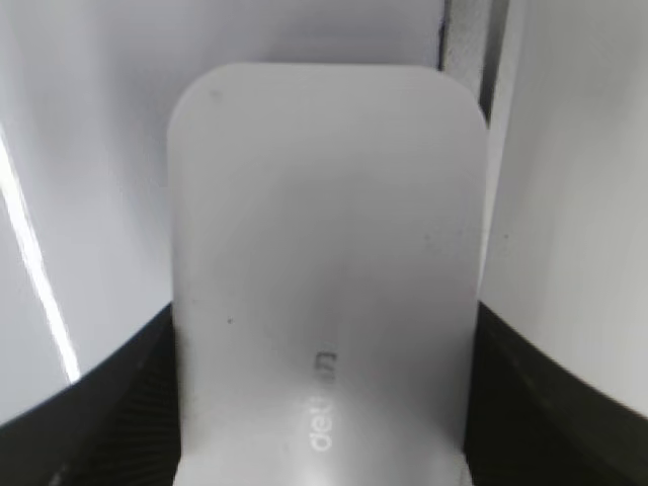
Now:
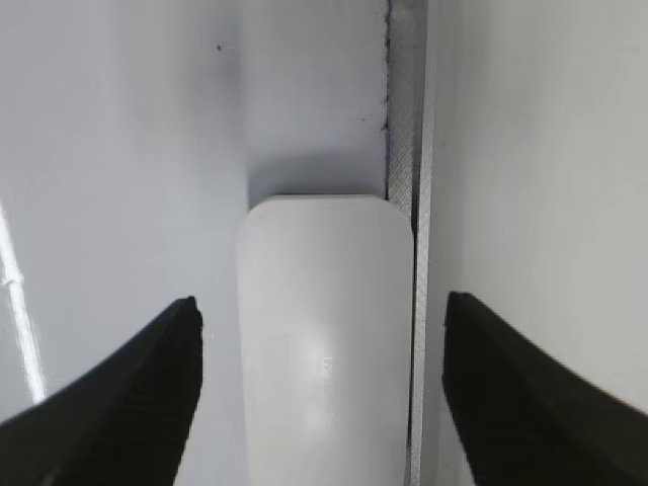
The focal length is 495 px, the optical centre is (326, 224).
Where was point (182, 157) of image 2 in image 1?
out of view
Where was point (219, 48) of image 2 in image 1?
out of view
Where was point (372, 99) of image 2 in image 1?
out of view
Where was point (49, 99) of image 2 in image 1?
out of view
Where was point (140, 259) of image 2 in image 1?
[36, 124]
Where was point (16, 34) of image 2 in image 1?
out of view
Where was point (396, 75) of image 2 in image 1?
out of view
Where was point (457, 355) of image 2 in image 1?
on the gripper
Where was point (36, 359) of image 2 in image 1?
out of view
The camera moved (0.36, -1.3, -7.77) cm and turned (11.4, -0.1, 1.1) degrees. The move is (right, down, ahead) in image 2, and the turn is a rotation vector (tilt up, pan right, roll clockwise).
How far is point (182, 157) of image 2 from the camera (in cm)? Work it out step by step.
In image 1: out of view, so can't triangulate
Estimated depth ≈ 19.8 cm
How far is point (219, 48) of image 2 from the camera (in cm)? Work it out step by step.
In image 1: out of view, so can't triangulate
Estimated depth ≈ 18.9 cm
